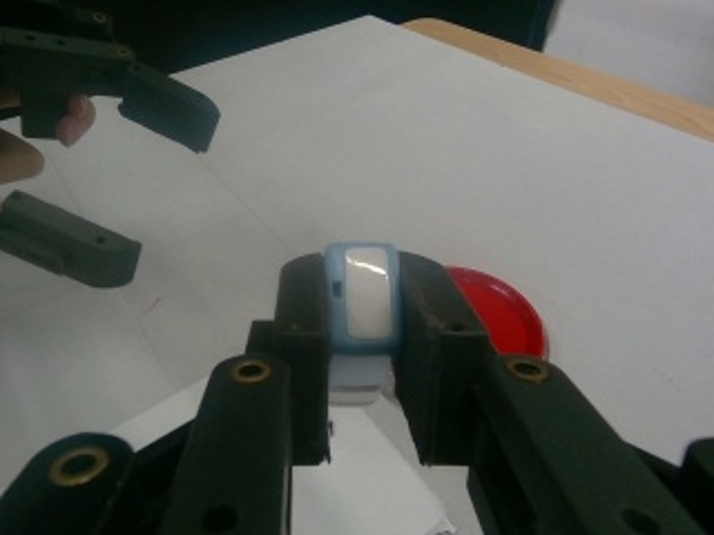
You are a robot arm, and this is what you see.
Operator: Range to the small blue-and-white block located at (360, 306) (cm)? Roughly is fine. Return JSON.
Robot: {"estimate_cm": 9}
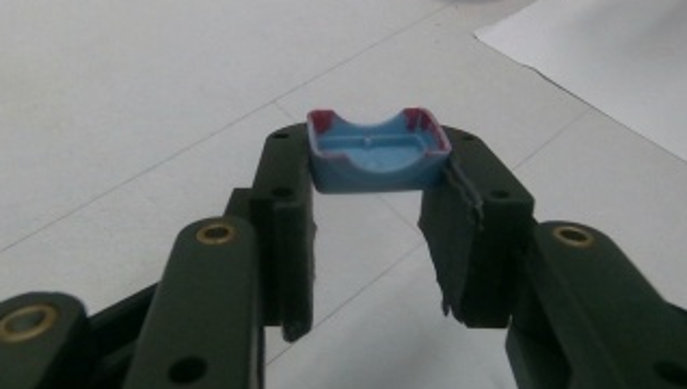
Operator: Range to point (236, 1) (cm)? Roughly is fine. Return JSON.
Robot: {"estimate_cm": 25}
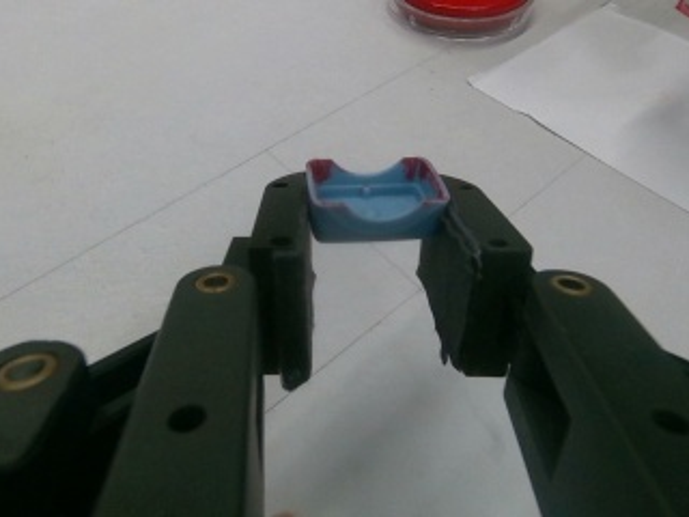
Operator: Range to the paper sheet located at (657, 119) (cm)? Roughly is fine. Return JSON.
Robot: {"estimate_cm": 21}
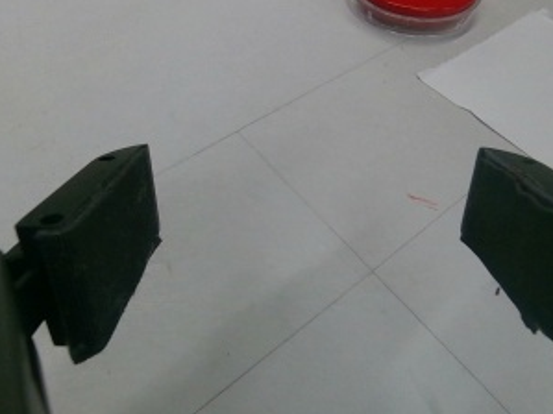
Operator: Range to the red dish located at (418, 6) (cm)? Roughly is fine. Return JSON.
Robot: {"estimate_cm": 23}
